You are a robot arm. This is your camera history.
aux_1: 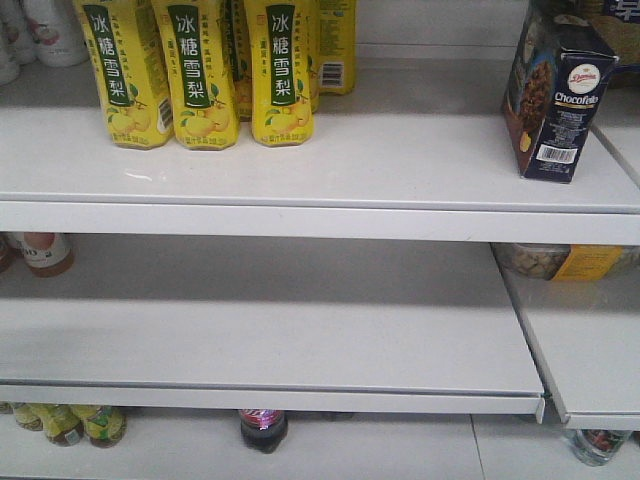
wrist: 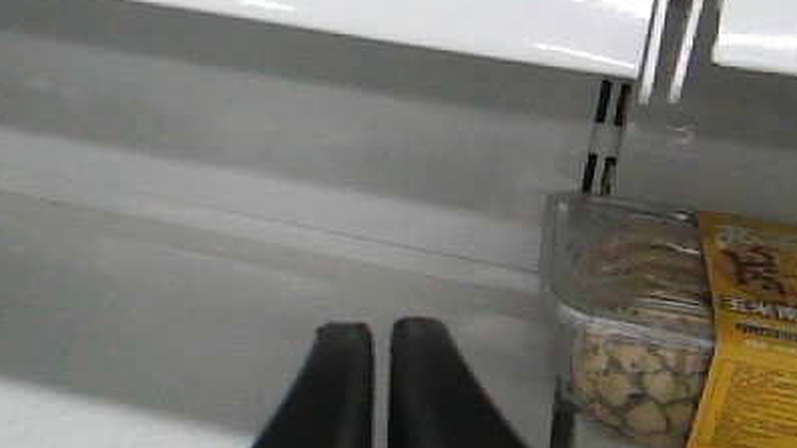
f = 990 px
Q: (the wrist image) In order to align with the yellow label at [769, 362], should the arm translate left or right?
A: right
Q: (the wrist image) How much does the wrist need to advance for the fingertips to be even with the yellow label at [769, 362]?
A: about 11.6 inches
